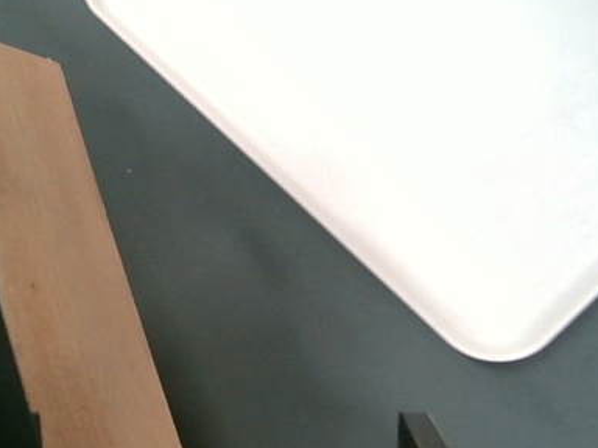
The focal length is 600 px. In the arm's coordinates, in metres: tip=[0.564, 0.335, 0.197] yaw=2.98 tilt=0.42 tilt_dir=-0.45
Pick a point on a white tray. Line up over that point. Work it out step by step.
White tray: pixel (472, 45)
Going straight down, the gripper lands at: (382, 300)
Gap right in the picture: about 0.052 m
Gap up in the picture: about 0.142 m
Picture right, in the arm's axes = (cos(yaw), sin(yaw)) = (cos(2.98), sin(2.98)) = (-0.987, 0.161)
Picture up, in the arm's axes = (-sin(yaw), cos(yaw)) = (-0.161, -0.987)
Move = gap right * picture right + gap up * picture up = 0.052 * (-0.987, 0.161) + 0.142 * (-0.161, -0.987) = (-0.074, -0.132) m
Target = tip + move = (0.564, 0.335) + (-0.074, -0.132) = (0.490, 0.203) m
Length of the move = sqrt((-0.074)^2 + (-0.132)^2) = 0.151 m
Already lined up (within 0.02 m)? 0.151 >= 0.02, so no
